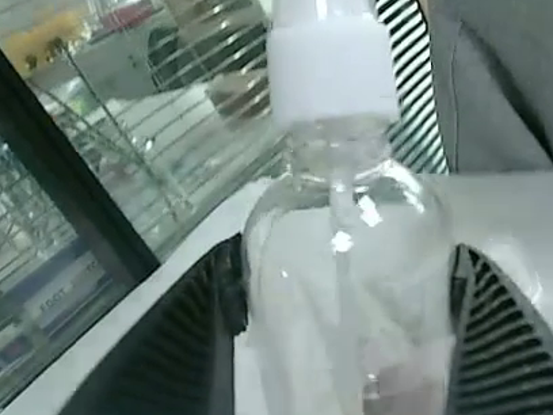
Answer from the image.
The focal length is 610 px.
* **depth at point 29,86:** 71.7 centimeters.
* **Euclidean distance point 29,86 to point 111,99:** 9.7 centimeters.
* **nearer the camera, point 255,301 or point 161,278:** Point 255,301.
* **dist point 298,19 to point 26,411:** 64.6 centimeters.
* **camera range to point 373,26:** 11.0 centimeters.
